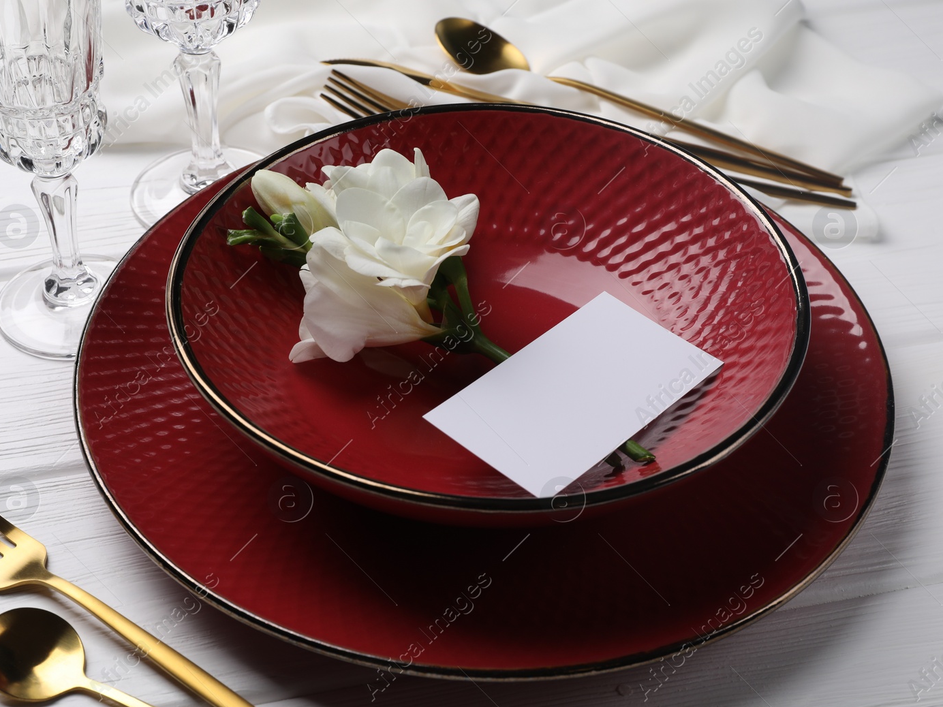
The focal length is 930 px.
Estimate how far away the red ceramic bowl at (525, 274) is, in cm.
50.7
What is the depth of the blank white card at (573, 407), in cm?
46.5
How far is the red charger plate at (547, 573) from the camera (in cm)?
41.4
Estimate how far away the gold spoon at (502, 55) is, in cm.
80.2
